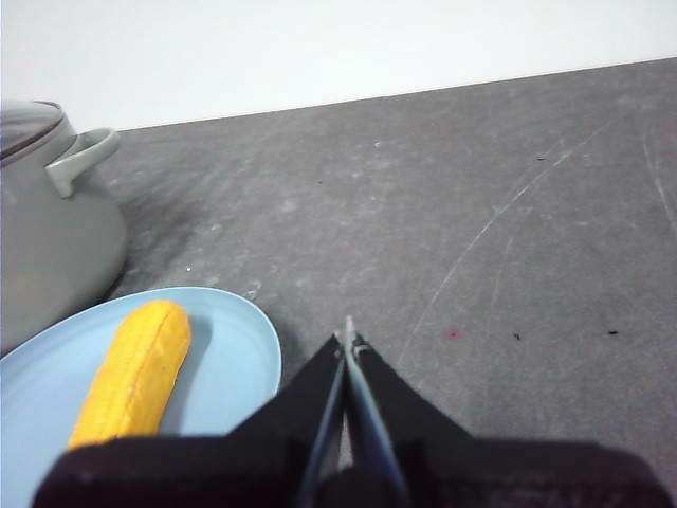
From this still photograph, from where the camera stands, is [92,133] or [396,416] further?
[92,133]

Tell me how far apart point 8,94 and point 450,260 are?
2.786 feet

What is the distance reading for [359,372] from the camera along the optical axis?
103 mm

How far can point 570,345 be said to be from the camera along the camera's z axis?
271mm

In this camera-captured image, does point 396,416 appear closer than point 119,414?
Yes

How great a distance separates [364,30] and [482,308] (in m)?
0.516

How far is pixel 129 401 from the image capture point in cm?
24.3

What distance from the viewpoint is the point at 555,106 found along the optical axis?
572 mm

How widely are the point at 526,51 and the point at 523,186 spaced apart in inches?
13.13

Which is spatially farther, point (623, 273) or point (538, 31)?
point (538, 31)

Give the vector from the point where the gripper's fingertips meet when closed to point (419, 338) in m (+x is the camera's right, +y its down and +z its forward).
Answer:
(0.045, 0.028, 0.164)

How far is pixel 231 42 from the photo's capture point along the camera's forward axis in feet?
2.358

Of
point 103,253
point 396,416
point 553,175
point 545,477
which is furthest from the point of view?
point 553,175

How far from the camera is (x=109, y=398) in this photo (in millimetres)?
244

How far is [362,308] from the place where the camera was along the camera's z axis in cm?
33.1

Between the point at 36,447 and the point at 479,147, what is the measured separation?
0.460 metres

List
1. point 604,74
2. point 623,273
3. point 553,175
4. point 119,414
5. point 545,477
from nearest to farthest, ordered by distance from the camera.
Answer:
1. point 545,477
2. point 119,414
3. point 623,273
4. point 553,175
5. point 604,74

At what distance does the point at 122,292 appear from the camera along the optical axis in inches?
15.73

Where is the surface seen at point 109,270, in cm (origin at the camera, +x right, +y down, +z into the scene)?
(-18.5, 1.4, 37.3)

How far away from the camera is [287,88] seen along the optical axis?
2.456 feet

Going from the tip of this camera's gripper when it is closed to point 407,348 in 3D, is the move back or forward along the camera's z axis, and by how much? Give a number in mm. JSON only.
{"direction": "forward", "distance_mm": 158}

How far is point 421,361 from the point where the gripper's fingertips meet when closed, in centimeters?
15.9

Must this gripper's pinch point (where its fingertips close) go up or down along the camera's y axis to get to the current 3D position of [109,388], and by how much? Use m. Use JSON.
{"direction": "down", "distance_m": 0.045}

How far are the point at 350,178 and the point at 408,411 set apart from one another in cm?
43.9

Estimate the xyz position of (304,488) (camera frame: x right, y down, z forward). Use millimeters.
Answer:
(-6, 35, 71)

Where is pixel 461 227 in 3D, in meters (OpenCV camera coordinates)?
(0.095, -0.021, 0.393)

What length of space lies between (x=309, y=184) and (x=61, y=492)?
47.6 centimetres
